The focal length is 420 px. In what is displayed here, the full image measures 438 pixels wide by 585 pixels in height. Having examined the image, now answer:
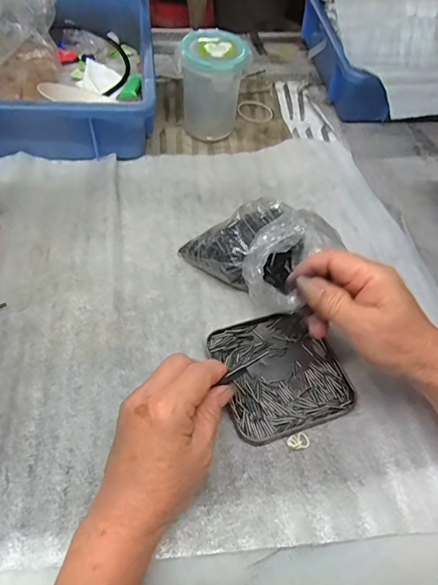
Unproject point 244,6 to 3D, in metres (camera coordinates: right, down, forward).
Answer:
(0.130, -1.431, 2.125)

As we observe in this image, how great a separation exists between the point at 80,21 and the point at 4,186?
0.32 metres

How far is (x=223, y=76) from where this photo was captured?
1.525 ft

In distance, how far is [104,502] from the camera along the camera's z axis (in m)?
0.25

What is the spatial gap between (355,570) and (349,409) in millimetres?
110

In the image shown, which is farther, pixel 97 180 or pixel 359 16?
pixel 359 16

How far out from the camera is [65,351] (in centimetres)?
34.9

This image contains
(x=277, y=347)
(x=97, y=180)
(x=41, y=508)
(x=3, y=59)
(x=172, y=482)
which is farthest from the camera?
(x=3, y=59)

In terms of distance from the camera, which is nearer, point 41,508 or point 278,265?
point 41,508

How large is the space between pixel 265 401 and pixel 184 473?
10.8 cm

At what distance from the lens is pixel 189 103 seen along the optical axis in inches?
20.65

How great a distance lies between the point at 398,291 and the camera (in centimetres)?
27.6

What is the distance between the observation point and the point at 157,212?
459mm

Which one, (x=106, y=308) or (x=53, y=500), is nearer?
(x=53, y=500)

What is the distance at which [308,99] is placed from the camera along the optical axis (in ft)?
2.02

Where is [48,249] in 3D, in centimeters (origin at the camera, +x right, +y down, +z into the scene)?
(-16.7, -4.2, 41.5)

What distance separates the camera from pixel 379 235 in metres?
0.44

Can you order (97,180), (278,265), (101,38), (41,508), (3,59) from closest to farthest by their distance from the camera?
(41,508), (278,265), (97,180), (3,59), (101,38)

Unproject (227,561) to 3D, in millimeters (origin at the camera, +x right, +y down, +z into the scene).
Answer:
(6, 171, 269)

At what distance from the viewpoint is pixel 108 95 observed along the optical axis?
56.6cm

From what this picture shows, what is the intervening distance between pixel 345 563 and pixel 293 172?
1.289ft

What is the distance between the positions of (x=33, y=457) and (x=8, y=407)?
0.05m

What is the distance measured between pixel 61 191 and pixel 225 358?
267mm
